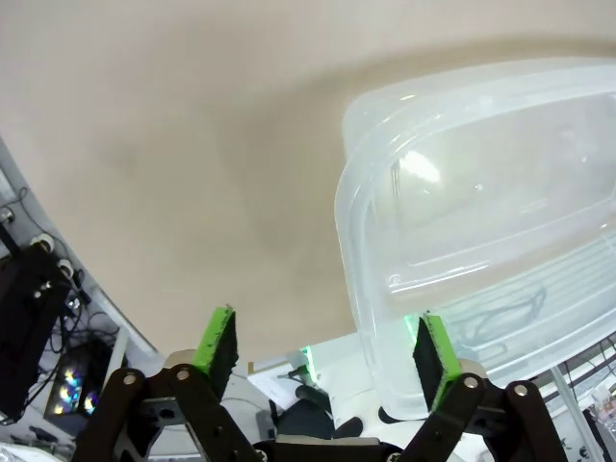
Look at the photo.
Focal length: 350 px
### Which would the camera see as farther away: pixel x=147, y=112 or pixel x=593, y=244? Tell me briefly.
Of pixel x=147, y=112 and pixel x=593, y=244, the camera is farther from pixel x=593, y=244.

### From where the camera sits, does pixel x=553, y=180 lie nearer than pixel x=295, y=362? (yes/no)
yes

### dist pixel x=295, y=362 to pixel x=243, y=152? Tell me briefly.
The Euclidean distance from pixel x=295, y=362 to pixel x=243, y=152 measures 0.391 m.

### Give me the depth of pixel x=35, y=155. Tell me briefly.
From where the picture was taken, pixel x=35, y=155 is about 0.175 m away.

